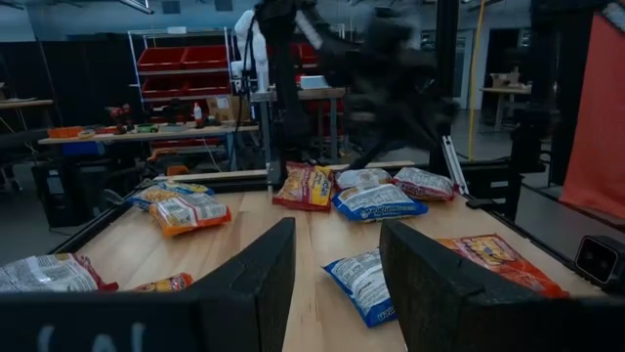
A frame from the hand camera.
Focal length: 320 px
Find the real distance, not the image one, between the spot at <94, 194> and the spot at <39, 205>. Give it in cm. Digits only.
109.3
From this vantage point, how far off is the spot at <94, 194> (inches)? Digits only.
102.7
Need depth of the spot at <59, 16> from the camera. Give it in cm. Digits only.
366.0
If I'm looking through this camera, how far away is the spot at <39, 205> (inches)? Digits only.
124.0
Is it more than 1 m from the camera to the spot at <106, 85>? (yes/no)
yes
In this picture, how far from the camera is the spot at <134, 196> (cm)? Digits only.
67.8
